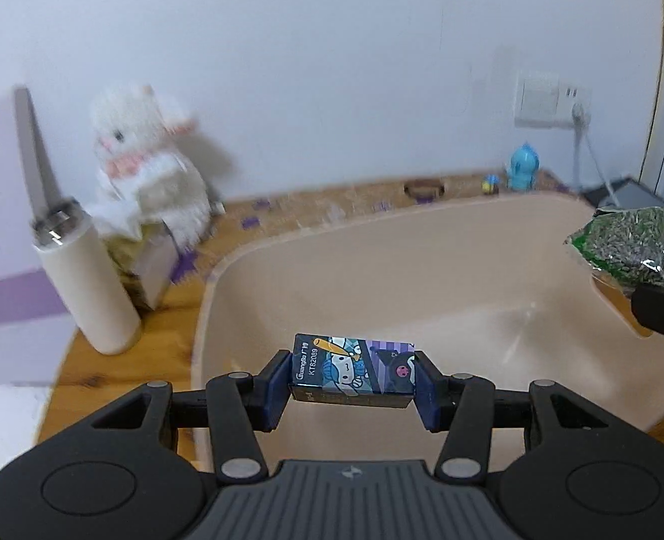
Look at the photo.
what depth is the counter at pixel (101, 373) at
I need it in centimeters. 31.2 cm
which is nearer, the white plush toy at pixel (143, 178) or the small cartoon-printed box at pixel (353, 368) the small cartoon-printed box
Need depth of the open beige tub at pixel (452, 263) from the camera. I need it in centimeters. 28.9 cm
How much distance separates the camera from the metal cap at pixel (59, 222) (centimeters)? 26.0 cm
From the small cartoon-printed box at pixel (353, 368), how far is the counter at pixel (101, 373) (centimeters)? 30.4 cm
